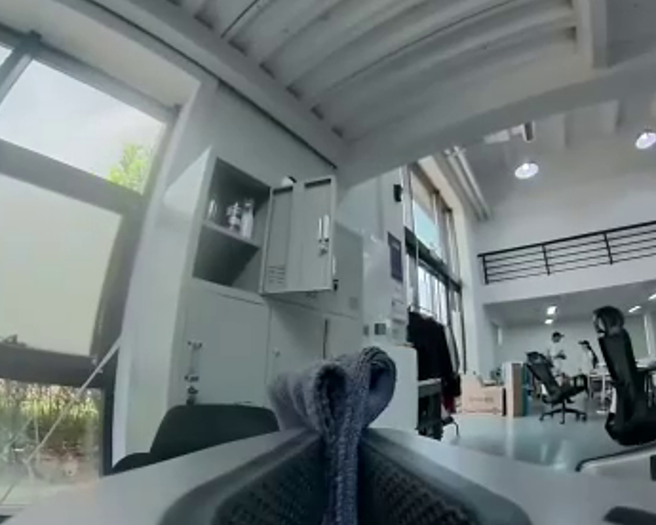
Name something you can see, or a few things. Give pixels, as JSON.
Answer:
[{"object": "cloth", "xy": [345, 510]}]

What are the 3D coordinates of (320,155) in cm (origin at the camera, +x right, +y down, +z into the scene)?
(-6.1, -84.7, 223.0)

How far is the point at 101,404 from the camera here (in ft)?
3.391

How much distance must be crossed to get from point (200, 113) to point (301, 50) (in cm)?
73.4

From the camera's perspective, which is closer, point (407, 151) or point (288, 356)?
point (288, 356)

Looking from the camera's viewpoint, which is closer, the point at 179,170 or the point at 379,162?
the point at 179,170

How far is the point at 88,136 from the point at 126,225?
20.96 inches

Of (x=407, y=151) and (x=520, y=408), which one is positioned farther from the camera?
(x=520, y=408)

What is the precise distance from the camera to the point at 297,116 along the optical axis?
191.2 cm

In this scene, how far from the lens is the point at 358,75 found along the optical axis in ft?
5.736

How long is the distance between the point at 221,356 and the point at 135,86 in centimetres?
164.1

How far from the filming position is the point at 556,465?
171.5 cm

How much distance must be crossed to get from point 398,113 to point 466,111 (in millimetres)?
525

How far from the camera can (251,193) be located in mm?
1128

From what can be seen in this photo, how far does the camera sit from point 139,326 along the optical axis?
942mm

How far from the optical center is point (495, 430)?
3174 mm

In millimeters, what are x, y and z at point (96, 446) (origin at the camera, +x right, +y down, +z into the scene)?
(-1078, 819, 973)

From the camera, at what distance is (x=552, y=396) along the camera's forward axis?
3207mm
